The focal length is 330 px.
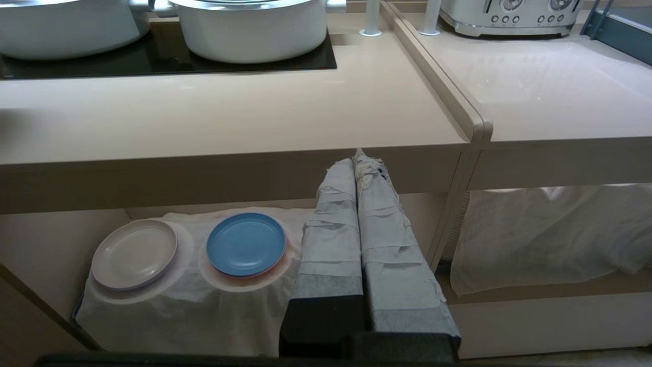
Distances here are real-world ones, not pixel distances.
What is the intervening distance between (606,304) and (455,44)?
77.9 centimetres

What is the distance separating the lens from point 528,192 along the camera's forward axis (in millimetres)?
698

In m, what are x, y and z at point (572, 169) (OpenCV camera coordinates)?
(0.390, -0.028, 0.513)

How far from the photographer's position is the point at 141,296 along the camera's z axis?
0.735m

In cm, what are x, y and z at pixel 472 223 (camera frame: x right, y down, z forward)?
(33.1, 8.2, 73.9)

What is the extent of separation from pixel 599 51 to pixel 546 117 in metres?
0.396

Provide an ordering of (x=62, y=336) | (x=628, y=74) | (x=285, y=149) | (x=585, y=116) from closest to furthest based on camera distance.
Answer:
(x=285, y=149) → (x=585, y=116) → (x=628, y=74) → (x=62, y=336)

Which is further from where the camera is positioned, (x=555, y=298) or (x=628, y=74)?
(x=555, y=298)

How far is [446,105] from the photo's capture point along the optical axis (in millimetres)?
530

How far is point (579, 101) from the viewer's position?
553 mm

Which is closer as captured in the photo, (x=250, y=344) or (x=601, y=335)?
(x=250, y=344)

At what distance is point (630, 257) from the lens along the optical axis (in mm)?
841

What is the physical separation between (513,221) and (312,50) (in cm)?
59.7

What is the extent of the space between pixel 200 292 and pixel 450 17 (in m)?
0.895

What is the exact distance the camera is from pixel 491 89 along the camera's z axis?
1.919ft

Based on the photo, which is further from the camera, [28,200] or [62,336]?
[62,336]

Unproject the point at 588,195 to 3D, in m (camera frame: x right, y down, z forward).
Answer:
(0.582, 0.020, 0.718)

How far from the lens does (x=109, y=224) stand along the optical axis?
90.0cm

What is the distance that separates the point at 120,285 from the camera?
743mm

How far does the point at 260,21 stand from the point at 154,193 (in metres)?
0.358

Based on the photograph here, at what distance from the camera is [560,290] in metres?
0.824

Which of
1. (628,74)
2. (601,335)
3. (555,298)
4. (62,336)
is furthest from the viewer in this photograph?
(601,335)

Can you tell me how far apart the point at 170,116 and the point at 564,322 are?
1.102 metres
